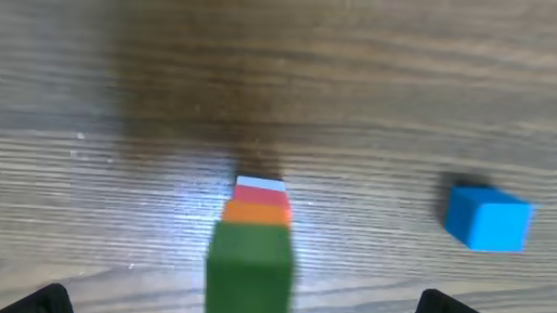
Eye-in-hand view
Would the blue cube near <488, 218> need to move right or left in this photo to end up aligned with the gripper?
left

Relative to the green cube near <246, 275>, tell me if the blue cube near <488, 218> is right or left in the image.
right

i need to know: does the blue cube near <488, 218> go farther from the camera or closer to the camera when it's moved to the green cube near <246, 275>?
closer

To put the blue cube near <488, 218> at the green cube near <246, 275>, which way in the frame must it move? Answer with up or down.
down

